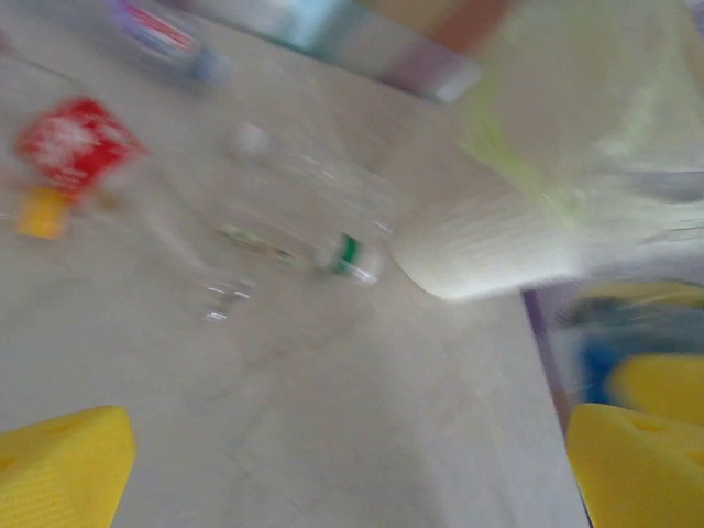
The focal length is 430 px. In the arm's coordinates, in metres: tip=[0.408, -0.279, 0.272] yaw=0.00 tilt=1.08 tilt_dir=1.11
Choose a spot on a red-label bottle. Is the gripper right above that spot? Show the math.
Red-label bottle: at (72, 149)
Where the gripper would land: (93, 459)
Error right in the picture ≈ -0.062 m
Error up in the picture ≈ 0.168 m
Picture right, in the arm's axes = (cos(yaw), sin(yaw)) = (cos(0.00), sin(0.00)) = (1.000, 0.000)
Picture up, in the arm's axes = (-sin(yaw), cos(yaw)) = (0.000, 1.000)
Move = error right · picture right + error up · picture up = -0.062 · (1.000, 0.000) + 0.168 · (0.000, 1.000) = (-0.062, 0.168) m
Target = tip + move = (0.408, -0.279) + (-0.062, 0.168) = (0.346, -0.111) m
Distance to move = √((-0.062)² + 0.168²) = 0.179 m
Lined up (within 0.02 m)? 0.179 ≥ 0.02, so no
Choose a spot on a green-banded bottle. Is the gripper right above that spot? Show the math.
Green-banded bottle: at (350, 255)
Where the gripper would land: (93, 459)
Error right in the picture ≈ 0.161 m
Error up in the picture ≈ 0.170 m
Picture right, in the arm's axes = (cos(yaw), sin(yaw)) = (cos(0.00), sin(0.00)) = (1.000, 0.000)
Picture up, in the arm's axes = (-sin(yaw), cos(yaw)) = (0.000, 1.000)
Move = error right · picture right + error up · picture up = 0.161 · (1.000, 0.000) + 0.170 · (0.000, 1.000) = (0.161, 0.170) m
Target = tip + move = (0.408, -0.279) + (0.161, 0.170) = (0.569, -0.109) m
Distance to move = √(0.161² + 0.170²) = 0.234 m
Lined up (within 0.02 m)? 0.234 ≥ 0.02, so no
